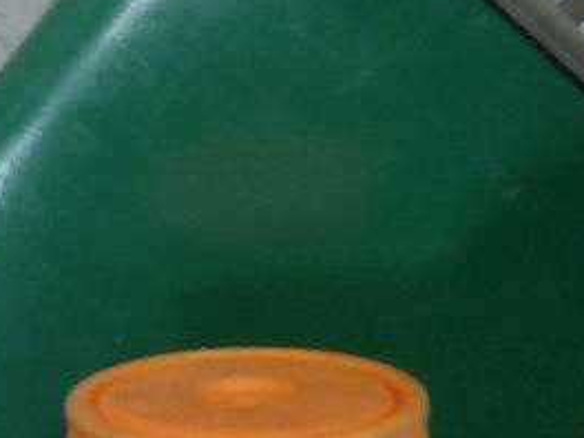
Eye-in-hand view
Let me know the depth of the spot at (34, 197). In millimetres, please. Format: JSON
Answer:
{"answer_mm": 167}
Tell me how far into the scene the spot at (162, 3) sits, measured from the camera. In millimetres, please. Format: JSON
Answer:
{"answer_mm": 158}
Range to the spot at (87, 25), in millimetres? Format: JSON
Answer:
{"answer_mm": 160}
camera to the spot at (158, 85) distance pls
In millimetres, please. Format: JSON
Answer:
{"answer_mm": 162}
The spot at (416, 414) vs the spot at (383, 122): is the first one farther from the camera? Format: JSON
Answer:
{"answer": false}
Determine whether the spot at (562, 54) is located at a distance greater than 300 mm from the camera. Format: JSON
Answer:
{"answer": false}
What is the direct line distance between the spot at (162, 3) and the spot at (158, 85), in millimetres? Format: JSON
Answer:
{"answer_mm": 13}
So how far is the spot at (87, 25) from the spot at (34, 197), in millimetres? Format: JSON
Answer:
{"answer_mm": 30}
